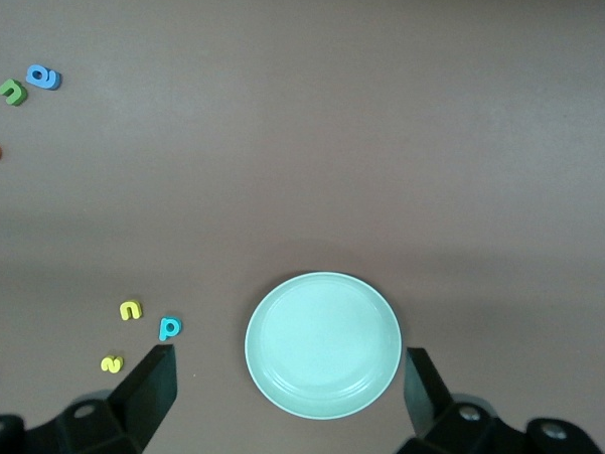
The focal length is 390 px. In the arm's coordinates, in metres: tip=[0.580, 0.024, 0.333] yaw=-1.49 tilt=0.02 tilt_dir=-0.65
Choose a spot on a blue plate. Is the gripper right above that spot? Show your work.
Blue plate: pixel (324, 342)
Going straight down, the gripper lands at: (305, 234)
Error right in the image ≈ 0.022 m
Error up in the image ≈ -0.145 m
Image right, in the arm's axes = (cos(yaw), sin(yaw)) = (cos(-1.49), sin(-1.49)) = (0.081, -0.997)
Image up, in the arm's axes = (-sin(yaw), cos(yaw)) = (0.997, 0.081)
Move = error right × image right + error up × image up = 0.022 × (0.081, -0.997) + (-0.145) × (0.997, 0.081) = (-0.143, -0.034) m
Goal = tip + move = (0.580, 0.024) + (-0.143, -0.034) = (0.437, -0.010) m
Distance to move = √((-0.143)² + (-0.034)²) = 0.147 m
Lined up (within 0.02 m)? 0.147 ≥ 0.02, so no
